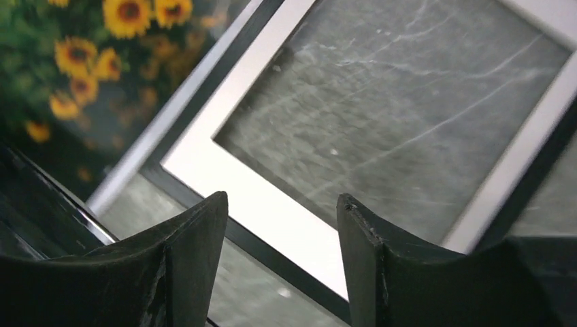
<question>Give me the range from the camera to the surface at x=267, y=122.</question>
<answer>32.5 centimetres</answer>
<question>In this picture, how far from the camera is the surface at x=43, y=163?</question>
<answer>32.3 centimetres</answer>
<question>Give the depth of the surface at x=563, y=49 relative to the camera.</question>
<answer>32.9 centimetres</answer>
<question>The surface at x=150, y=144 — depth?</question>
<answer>32.2 centimetres</answer>
